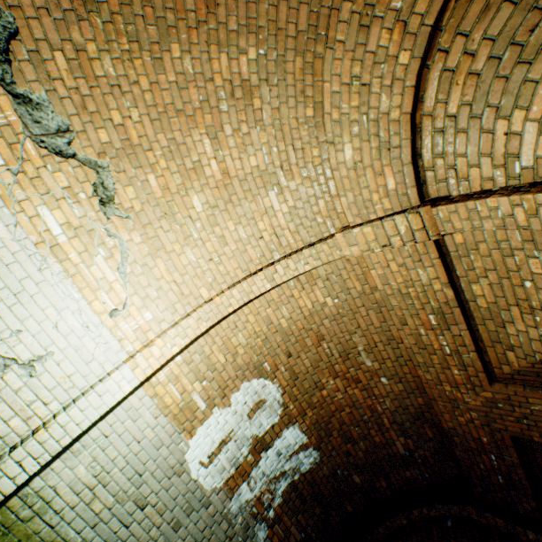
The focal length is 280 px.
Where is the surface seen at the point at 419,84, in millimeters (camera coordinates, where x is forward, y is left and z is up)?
(2380, -1243, 1564)

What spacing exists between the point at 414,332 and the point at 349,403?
1.77m

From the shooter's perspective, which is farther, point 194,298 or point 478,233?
point 194,298

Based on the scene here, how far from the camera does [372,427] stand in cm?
472

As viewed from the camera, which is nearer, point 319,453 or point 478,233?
point 478,233

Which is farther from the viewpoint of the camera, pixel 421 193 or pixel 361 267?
pixel 361 267

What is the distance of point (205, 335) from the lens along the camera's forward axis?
3878 millimetres

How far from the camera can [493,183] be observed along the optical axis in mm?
2293

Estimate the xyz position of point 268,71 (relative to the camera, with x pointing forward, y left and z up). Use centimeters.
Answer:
(293, 3, 206)

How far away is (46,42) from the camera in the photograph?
243 centimetres

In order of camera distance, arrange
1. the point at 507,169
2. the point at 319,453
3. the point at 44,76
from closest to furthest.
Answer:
the point at 507,169, the point at 44,76, the point at 319,453

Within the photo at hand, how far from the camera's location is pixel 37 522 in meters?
2.64

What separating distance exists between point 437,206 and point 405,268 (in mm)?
858

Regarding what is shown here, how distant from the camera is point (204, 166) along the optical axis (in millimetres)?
3441

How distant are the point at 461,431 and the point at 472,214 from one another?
337cm

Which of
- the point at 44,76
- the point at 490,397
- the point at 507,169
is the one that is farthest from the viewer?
the point at 490,397

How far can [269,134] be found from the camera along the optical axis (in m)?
3.27

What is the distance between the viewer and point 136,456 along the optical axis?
3.23m

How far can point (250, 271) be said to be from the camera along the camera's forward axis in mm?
3963

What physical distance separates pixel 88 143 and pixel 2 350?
215 cm

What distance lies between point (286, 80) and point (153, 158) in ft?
5.54

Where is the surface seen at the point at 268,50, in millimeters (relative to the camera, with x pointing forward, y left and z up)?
(2825, 24, 2193)

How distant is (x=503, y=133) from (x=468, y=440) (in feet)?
13.4
